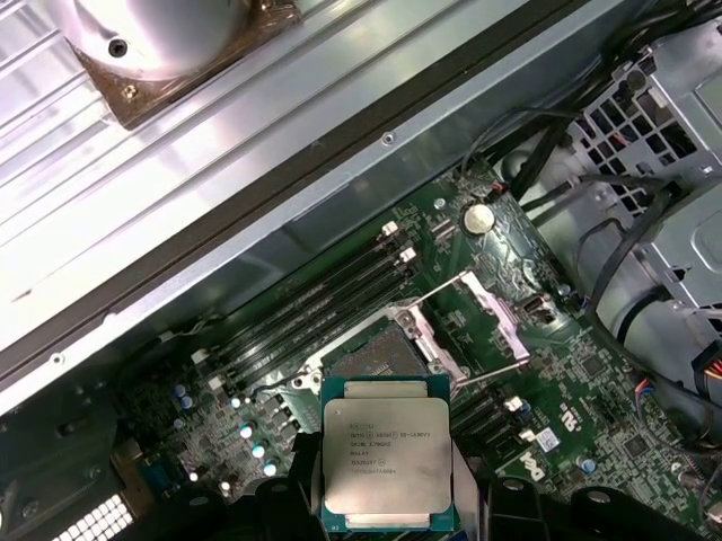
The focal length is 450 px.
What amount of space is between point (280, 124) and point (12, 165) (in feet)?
0.658

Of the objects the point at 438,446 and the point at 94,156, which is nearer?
the point at 438,446

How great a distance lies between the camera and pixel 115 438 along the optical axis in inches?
10.77

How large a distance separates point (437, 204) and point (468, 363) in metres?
0.109

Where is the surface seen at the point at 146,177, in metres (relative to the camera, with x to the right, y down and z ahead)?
(-0.158, -0.073, 0.326)

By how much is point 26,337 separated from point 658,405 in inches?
13.69

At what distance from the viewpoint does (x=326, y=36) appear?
33.0cm

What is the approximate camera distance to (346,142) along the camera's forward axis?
0.156m

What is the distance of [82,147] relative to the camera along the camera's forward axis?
0.327 m

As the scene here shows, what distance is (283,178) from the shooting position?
156 millimetres

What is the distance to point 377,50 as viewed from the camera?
0.327 m

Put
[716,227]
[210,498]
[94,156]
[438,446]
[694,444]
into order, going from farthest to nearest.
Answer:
[94,156], [694,444], [716,227], [438,446], [210,498]

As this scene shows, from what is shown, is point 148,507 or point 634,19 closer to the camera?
point 634,19

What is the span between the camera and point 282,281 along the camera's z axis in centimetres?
30.1

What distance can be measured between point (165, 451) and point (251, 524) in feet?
0.773

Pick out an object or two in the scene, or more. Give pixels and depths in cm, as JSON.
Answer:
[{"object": "cpu", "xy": [387, 462], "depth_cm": 14.8}]

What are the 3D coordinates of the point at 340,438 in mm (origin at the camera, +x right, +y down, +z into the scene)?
(-7, 54, 149)

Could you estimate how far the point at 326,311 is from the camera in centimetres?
29.9
